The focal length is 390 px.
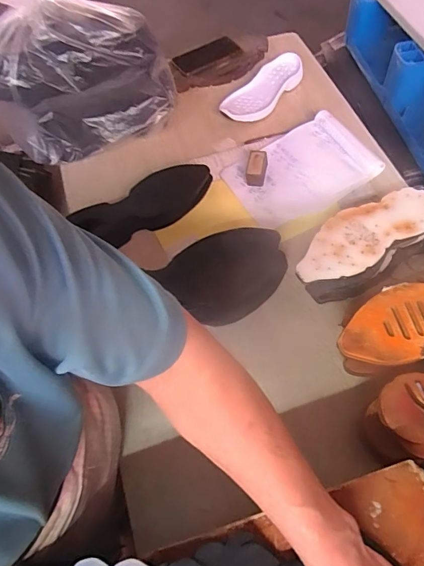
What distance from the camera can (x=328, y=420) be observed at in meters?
0.586

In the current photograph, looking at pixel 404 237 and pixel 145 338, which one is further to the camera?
pixel 404 237

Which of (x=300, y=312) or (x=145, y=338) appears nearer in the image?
(x=145, y=338)

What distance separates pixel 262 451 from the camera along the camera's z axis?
0.336m

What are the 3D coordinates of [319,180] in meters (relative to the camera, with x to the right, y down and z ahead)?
(0.224, -0.212, 0.774)

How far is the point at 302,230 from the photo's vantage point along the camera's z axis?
0.742 m

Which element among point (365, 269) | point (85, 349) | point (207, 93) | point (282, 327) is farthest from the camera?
point (207, 93)

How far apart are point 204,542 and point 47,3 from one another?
0.822 m

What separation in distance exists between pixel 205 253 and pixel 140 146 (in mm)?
425

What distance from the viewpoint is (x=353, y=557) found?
1.011ft

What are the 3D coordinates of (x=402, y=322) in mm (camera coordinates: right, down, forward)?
(262, 53, 504)

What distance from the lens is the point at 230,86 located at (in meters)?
0.969

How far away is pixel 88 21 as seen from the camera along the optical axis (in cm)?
71.5

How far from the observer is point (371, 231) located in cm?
59.7

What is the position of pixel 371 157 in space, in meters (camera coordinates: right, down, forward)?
(0.338, -0.266, 0.775)

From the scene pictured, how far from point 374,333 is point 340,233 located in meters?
0.179

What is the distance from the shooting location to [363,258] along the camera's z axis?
0.577 meters

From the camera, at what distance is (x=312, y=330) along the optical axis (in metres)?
0.660

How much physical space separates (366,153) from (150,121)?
18.15 inches

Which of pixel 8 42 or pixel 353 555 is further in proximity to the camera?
pixel 8 42

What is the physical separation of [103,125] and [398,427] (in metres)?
0.793

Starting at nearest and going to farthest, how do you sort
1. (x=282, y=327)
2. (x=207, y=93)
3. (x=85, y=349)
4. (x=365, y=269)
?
(x=85, y=349), (x=365, y=269), (x=282, y=327), (x=207, y=93)

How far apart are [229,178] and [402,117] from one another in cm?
46.3
